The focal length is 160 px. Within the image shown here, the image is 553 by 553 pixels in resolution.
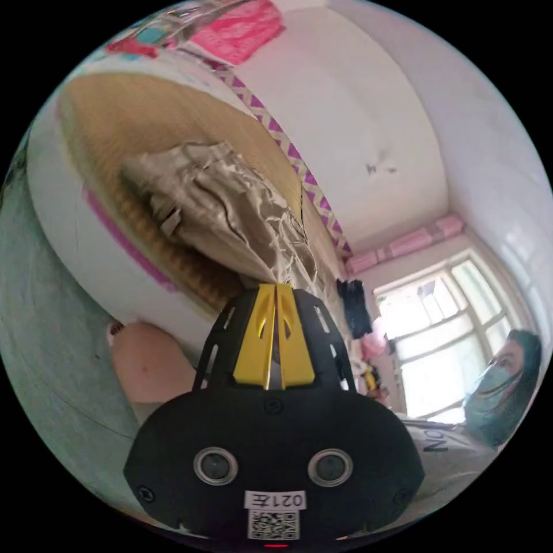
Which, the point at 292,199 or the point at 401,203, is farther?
the point at 401,203

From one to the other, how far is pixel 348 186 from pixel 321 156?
0.732 meters

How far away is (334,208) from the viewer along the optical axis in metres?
2.807

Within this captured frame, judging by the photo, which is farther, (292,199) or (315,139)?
(315,139)

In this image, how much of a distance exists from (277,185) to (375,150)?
2381 millimetres

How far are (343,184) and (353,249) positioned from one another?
1475 mm

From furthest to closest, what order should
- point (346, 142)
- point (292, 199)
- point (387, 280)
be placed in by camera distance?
point (387, 280), point (346, 142), point (292, 199)

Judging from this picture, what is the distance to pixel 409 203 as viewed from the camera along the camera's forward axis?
2.405 metres

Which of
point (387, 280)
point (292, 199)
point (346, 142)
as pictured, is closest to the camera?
point (292, 199)

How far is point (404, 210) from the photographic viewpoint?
2533 millimetres

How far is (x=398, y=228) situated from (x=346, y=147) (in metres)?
2.005

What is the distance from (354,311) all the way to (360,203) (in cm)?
228.6

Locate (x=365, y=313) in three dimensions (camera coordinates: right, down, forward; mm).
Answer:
(813, 303, 1407)

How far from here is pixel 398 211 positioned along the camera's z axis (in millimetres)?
2584

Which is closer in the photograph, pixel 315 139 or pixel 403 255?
pixel 315 139

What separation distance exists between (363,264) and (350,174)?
1754 millimetres

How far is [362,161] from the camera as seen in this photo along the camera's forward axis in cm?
208.3

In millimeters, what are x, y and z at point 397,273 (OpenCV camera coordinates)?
(2263, -136, 2667)

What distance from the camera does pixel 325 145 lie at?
2.010 metres

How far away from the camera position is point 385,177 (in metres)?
2.188

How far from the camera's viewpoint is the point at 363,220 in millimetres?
2891

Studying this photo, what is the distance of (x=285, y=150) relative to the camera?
2.134m

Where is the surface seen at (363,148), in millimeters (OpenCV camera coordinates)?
(1368, -2155, 1909)
